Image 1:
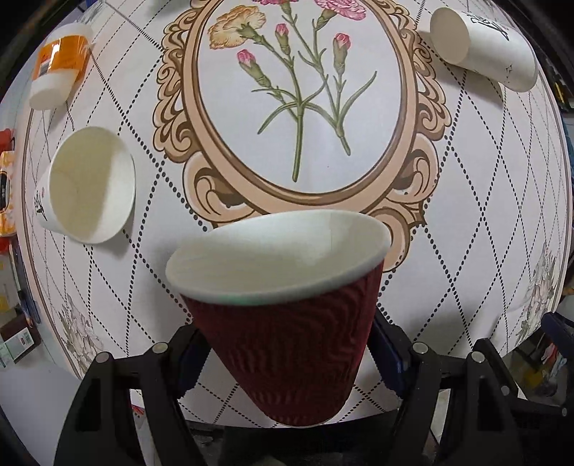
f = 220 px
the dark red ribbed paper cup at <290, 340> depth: 59 millimeters
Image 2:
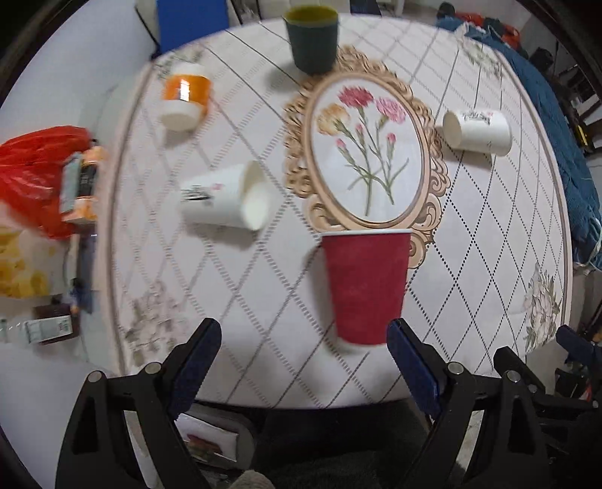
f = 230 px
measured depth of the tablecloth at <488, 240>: 242 millimeters
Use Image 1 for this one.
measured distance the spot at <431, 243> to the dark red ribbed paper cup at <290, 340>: 128 millimeters
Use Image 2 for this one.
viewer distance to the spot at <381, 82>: 263 millimeters
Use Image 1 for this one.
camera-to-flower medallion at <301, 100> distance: 116 millimeters
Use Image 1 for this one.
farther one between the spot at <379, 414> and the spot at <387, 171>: The spot at <379, 414>
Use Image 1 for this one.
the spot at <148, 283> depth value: 145 millimeters
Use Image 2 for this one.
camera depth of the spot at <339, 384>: 254 millimeters
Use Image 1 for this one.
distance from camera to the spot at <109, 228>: 113 millimeters
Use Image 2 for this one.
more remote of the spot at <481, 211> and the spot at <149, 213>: The spot at <149, 213>
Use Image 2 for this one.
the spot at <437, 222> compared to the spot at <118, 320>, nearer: The spot at <437, 222>
